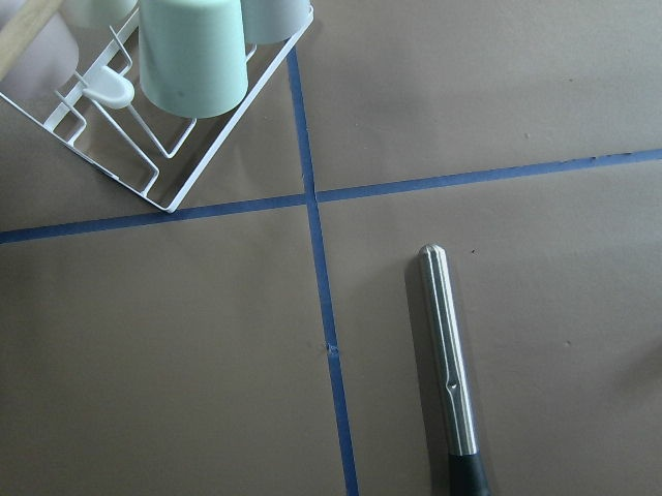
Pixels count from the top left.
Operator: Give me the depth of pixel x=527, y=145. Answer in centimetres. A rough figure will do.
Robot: 44 cm.
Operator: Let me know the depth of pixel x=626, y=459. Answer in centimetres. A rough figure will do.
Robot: 41 cm.
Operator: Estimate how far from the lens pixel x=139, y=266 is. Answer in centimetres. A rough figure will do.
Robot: 41 cm.
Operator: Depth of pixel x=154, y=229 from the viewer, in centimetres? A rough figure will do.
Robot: 42 cm.
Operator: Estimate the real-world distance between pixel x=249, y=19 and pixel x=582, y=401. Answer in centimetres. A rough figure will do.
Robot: 41 cm.
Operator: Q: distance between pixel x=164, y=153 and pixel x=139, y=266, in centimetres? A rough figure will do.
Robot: 10 cm.
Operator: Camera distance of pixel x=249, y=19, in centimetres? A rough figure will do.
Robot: 34 cm.
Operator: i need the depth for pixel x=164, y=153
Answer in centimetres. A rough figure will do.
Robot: 40 cm.
